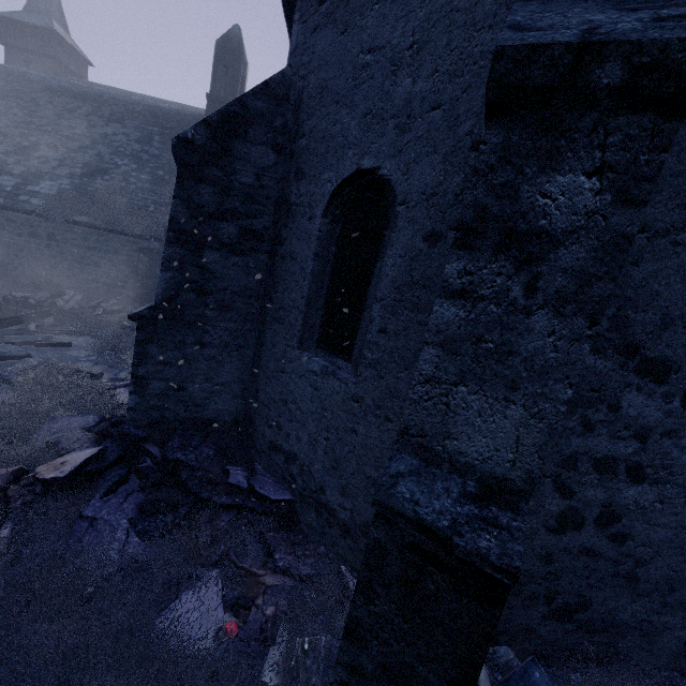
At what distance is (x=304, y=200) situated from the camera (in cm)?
383

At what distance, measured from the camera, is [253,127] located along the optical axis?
3.76m

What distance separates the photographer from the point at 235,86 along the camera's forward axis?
53.5ft

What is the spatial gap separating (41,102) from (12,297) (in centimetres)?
1215

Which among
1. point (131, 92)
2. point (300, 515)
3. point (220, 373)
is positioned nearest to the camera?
point (300, 515)

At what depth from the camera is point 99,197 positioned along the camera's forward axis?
1231 cm

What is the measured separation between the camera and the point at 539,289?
1381 millimetres

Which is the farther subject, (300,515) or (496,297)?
(300,515)

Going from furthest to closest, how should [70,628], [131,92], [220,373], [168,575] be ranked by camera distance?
[131,92] → [220,373] → [168,575] → [70,628]

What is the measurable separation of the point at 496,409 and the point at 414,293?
1480mm

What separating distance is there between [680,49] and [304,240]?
3.12m

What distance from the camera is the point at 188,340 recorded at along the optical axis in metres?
4.11

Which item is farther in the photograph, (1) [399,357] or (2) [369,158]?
(2) [369,158]

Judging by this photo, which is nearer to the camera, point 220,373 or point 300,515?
point 300,515

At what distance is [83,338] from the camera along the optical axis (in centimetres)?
895

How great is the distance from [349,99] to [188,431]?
420cm

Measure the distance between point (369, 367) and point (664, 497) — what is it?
2.50 m

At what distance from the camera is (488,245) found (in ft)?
4.75

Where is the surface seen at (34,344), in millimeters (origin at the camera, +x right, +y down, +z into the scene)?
(-6945, 36, 7730)

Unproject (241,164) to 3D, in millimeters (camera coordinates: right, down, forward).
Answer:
(-1125, -1983, 3811)

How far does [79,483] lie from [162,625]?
1780 mm

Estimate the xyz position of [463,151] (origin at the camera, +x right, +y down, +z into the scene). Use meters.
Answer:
(0.87, -1.38, 2.48)

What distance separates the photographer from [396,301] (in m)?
2.91
